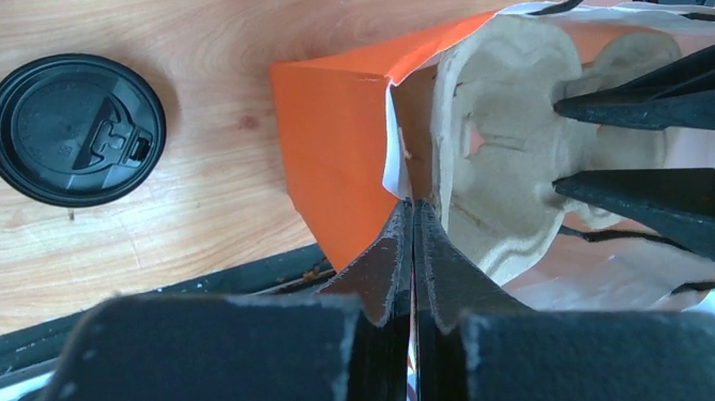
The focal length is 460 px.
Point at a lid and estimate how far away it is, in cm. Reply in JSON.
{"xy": [74, 132], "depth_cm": 28.4}
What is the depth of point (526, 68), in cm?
20.3
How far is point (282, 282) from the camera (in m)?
0.415
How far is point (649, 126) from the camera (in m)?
0.176
